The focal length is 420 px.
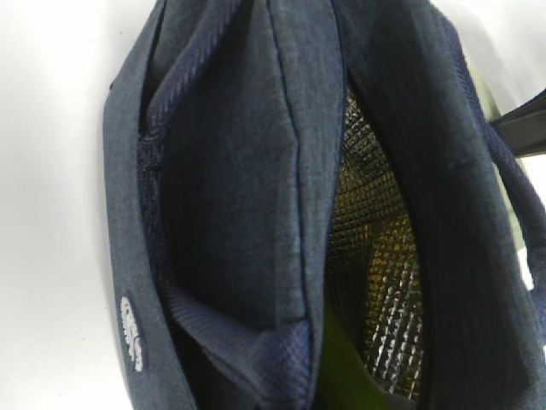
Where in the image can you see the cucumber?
(341,371)

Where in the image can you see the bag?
[230, 213]

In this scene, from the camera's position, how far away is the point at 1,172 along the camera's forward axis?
0.749 feet
